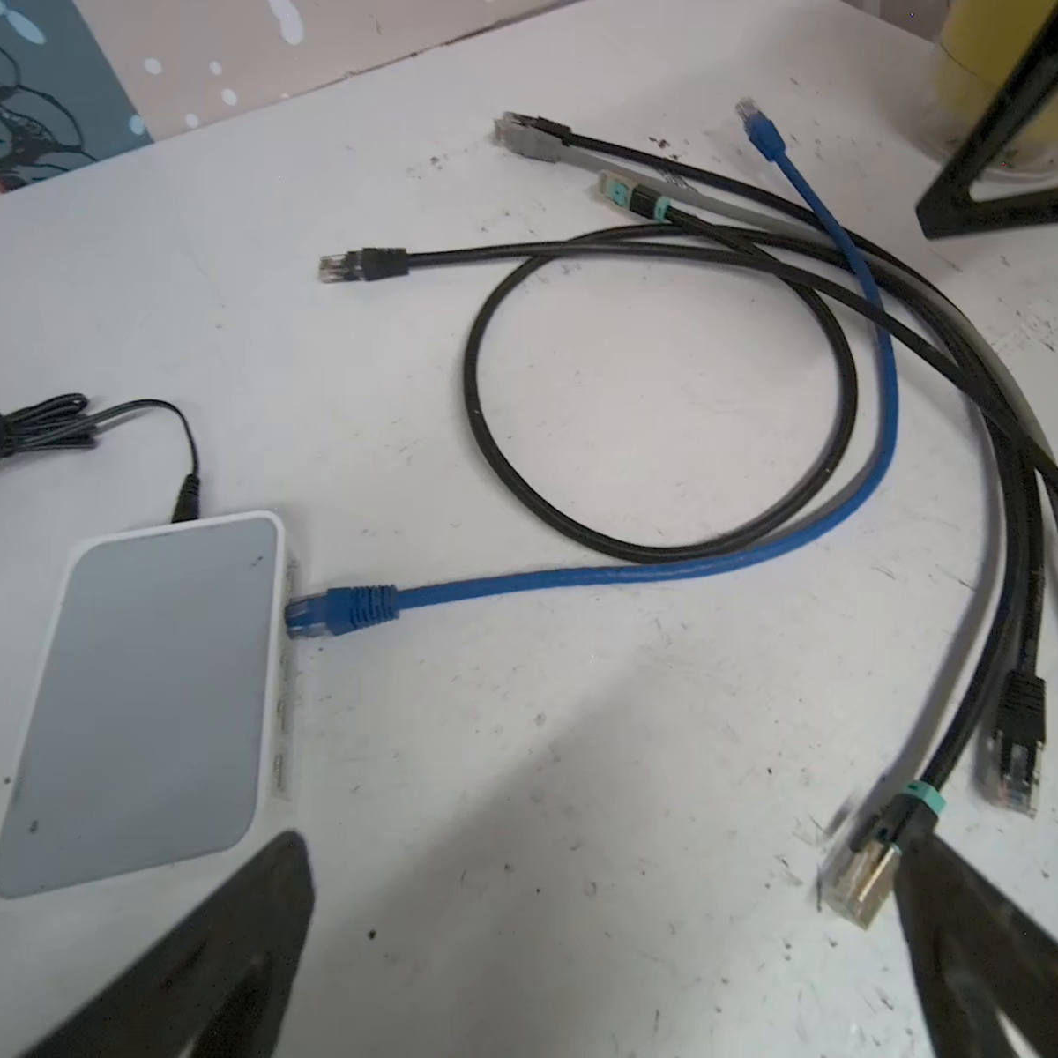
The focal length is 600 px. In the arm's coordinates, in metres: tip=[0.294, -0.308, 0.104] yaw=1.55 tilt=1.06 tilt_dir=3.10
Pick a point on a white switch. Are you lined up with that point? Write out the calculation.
White switch: pixel (151, 698)
Where the gripper would land if lowered vertically: (583, 899)
Error right in the picture ≈ -0.127 m
Error up in the picture ≈ 0.046 m
Picture right, in the arm's axes = (cos(yaw), sin(yaw)) = (cos(1.55), sin(1.55)) = (0.021, 1.000)
Picture up, in the arm's axes = (-sin(yaw), cos(yaw)) = (-1.000, 0.021)
Move = error right * picture right + error up * picture up = -0.127 * (0.021, 1.000) + 0.046 * (-1.000, 0.021) = (-0.049, -0.126) m
Target = tip + move = (0.294, -0.308) + (-0.049, -0.126) = (0.245, -0.434) m
Distance to move = sqrt((-0.049)^2 + (-0.126)^2) = 0.135 m
Lined up (within 0.02 m)? 0.135 >= 0.02, so no
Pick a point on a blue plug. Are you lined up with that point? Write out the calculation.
Blue plug: pixel (340, 610)
Where the gripper would land if lowered vertically: (583, 899)
Error right in the picture ≈ -0.082 m
Error up in the picture ≈ 0.077 m
Picture right, in the arm's axes = (cos(yaw), sin(yaw)) = (cos(1.55), sin(1.55)) = (0.021, 1.000)
Picture up, in the arm's axes = (-sin(yaw), cos(yaw)) = (-1.000, 0.021)
Move = error right * picture right + error up * picture up = -0.082 * (0.021, 1.000) + 0.077 * (-1.000, 0.021) = (-0.079, -0.080) m
Target = tip + move = (0.294, -0.308) + (-0.079, -0.080) = (0.215, -0.388) m
Distance to move = sqrt((-0.079)^2 + (-0.080)^2) = 0.112 m
Lined up (within 0.02 m)? 0.112 >= 0.02, so no
